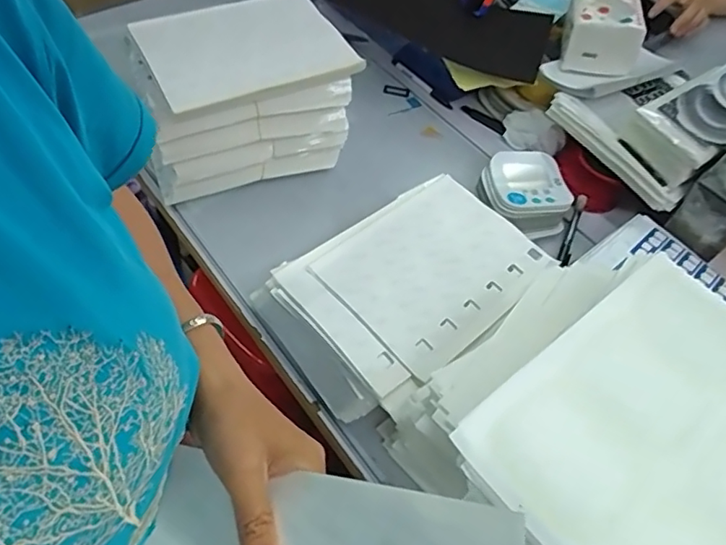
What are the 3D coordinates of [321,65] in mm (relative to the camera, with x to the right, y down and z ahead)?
(-46, -227, 604)

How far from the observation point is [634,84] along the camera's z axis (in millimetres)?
717

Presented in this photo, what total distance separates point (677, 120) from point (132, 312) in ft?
2.027

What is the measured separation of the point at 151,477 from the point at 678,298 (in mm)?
412

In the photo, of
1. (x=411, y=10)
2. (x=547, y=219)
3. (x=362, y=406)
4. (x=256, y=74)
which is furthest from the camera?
(x=411, y=10)

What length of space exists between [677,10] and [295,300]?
77.4 centimetres

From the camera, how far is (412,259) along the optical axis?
0.602m

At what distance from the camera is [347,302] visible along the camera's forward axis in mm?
568

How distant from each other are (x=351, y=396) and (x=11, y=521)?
360 millimetres

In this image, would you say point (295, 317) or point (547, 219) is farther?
point (547, 219)

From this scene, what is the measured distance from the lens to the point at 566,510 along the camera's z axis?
1.230 ft

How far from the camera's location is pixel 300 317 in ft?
1.847

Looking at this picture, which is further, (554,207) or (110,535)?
(554,207)

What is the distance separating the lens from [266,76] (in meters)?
0.601

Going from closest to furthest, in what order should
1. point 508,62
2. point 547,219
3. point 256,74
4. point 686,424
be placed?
1. point 686,424
2. point 256,74
3. point 547,219
4. point 508,62

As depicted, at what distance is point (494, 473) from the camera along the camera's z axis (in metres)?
0.380

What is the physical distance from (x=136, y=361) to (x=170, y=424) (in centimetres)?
4.4

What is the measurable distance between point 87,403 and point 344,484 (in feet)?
0.484

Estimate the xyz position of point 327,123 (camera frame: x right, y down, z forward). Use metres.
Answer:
(-0.042, -0.174, 0.647)

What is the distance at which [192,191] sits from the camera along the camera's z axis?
0.654 metres

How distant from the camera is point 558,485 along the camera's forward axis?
0.383 m

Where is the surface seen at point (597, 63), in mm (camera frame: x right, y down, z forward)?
(279, -251, 688)
